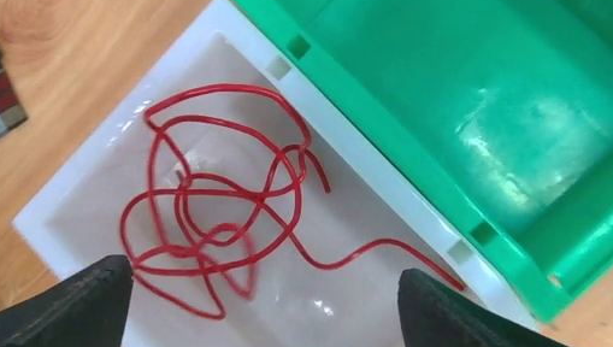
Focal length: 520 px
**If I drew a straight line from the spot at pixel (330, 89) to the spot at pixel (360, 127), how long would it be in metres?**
About 0.017 m.

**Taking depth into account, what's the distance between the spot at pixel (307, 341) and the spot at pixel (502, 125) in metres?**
0.140 m

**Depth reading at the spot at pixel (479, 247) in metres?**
The camera is 0.177 m from the spot at pixel (479, 247).

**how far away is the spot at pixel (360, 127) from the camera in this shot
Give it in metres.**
It's about 0.182 m away.

